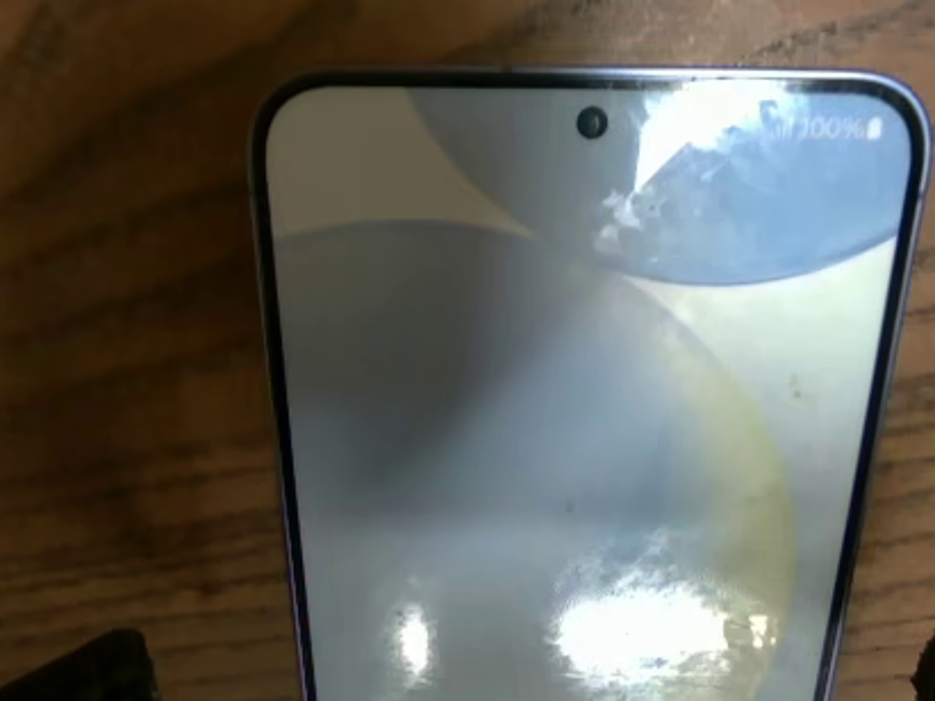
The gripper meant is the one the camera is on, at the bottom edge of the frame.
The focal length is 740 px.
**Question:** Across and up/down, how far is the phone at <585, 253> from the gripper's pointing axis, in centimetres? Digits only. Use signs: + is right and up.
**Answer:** [0.9, 5.1]

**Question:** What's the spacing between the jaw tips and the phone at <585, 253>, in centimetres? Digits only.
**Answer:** 5.4

